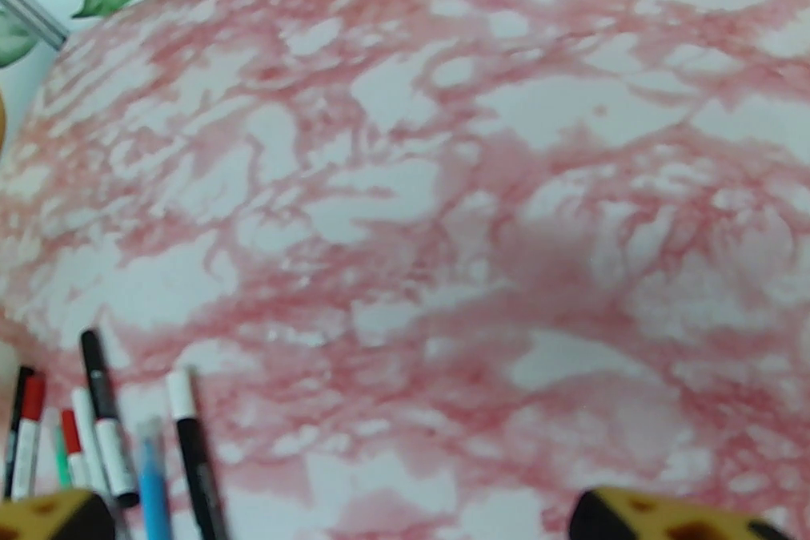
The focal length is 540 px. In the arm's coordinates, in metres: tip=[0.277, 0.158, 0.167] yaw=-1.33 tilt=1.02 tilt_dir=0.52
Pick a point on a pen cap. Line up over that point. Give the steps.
Pen cap: pixel (180, 378)
Going straight down, the gripper lands at: (497, 522)
Offset right in the picture ≈ -0.183 m
Offset up in the picture ≈ 0.091 m
Picture right, in the arm's axes = (cos(yaw), sin(yaw)) = (cos(-1.33), sin(-1.33)) = (0.238, -0.971)
Picture up, in the arm's axes = (-sin(yaw), cos(yaw)) = (0.971, 0.238)
Move = offset right × picture right + offset up × picture up = -0.183 × (0.238, -0.971) + 0.091 × (0.971, 0.238) = (0.045, 0.199) m
Goal = tip + move = (0.277, 0.158) + (0.045, 0.199) = (0.322, 0.357) m
Distance to move = √(0.045² + 0.199²) = 0.204 m
Lined up before moving (within 0.02 m)? 0.204 ≥ 0.02, so no
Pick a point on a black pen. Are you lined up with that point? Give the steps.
Black pen: pixel (202, 487)
Going straight down, the gripper lands at: (497, 522)
Offset right in the picture ≈ -0.164 m
Offset up in the picture ≈ 0.023 m
Picture right, in the arm's axes = (cos(yaw), sin(yaw)) = (cos(-1.33), sin(-1.33)) = (0.238, -0.971)
Picture up, in the arm's axes = (-sin(yaw), cos(yaw)) = (0.971, 0.238)
Move = offset right × picture right + offset up × picture up = -0.164 × (0.238, -0.971) + 0.023 × (0.971, 0.238) = (-0.017, 0.165) m
Goal = tip + move = (0.277, 0.158) + (-0.017, 0.165) = (0.260, 0.323) m
Distance to move = √((-0.017)² + 0.165²) = 0.166 m
Lined up (within 0.02 m)? 0.166 ≥ 0.02, so no
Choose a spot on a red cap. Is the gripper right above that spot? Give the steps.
Red cap: pixel (34, 387)
Going straight down, the gripper lands at: (497, 522)
Offset right in the picture ≈ -0.360 m
Offset up in the picture ≈ 0.097 m
Picture right, in the arm's axes = (cos(yaw), sin(yaw)) = (cos(-1.33), sin(-1.33)) = (0.238, -0.971)
Picture up, in the arm's axes = (-sin(yaw), cos(yaw)) = (0.971, 0.238)
Move = offset right × picture right + offset up × picture up = -0.360 × (0.238, -0.971) + 0.097 × (0.971, 0.238) = (0.009, 0.373) m
Goal = tip + move = (0.277, 0.158) + (0.009, 0.373) = (0.286, 0.531) m
Distance to move = √(0.009² + 0.373²) = 0.373 m
Lined up (within 0.02 m)? 0.373 ≥ 0.02, so no
